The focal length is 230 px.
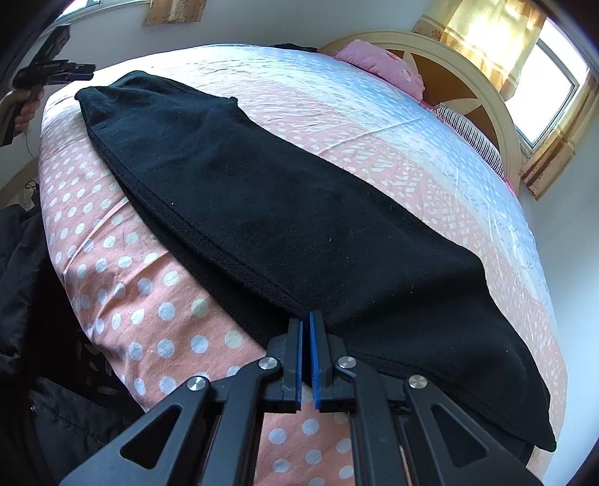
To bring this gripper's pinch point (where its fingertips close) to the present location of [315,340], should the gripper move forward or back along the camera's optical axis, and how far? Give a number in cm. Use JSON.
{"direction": "back", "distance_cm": 3.6}

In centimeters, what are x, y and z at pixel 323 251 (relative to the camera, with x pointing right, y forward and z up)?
(1.4, 14.9, 0.4)

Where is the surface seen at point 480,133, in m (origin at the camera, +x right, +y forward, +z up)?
(1.134, 0.970, 0.790)

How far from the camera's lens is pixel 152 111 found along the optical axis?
0.606 ft

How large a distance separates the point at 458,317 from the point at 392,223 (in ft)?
0.31

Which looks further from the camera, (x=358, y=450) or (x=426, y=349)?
(x=426, y=349)

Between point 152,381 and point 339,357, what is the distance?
94 mm

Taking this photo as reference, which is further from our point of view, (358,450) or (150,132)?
(150,132)

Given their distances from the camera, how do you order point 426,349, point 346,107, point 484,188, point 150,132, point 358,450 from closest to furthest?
1. point 358,450
2. point 426,349
3. point 150,132
4. point 346,107
5. point 484,188

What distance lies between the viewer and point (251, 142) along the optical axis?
19.2 centimetres

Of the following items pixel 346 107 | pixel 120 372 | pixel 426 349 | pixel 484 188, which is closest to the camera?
pixel 120 372

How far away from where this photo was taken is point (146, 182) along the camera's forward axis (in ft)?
0.45

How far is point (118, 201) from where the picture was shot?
13.2cm

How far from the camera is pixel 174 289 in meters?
0.11

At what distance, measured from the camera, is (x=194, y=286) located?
4.72 inches

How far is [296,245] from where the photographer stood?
146mm

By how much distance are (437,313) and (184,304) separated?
0.16 metres

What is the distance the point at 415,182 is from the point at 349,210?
181 millimetres

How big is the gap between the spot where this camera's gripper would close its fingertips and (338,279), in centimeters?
3.3

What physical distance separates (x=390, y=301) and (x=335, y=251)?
49 millimetres

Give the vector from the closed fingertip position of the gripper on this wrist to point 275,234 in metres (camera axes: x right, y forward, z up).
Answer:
(-0.018, 0.016, 0.051)

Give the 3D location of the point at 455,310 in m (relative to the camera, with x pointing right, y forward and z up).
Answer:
(0.114, 0.141, -0.039)

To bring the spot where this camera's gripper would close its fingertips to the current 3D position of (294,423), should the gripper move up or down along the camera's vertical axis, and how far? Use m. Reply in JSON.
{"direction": "down", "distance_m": 0.051}

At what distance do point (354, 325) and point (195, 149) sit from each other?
0.616 feet

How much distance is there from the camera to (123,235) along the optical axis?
12.2cm

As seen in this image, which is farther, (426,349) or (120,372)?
(426,349)

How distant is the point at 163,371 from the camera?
0.09 meters
